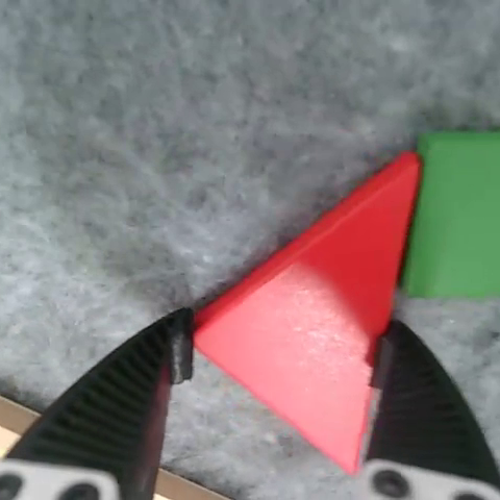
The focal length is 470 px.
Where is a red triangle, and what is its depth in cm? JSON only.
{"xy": [318, 314], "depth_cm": 10.7}
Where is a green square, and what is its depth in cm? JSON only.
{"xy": [490, 214], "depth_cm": 9.5}
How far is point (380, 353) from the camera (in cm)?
10.7
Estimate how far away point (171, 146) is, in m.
0.10
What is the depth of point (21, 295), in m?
0.12
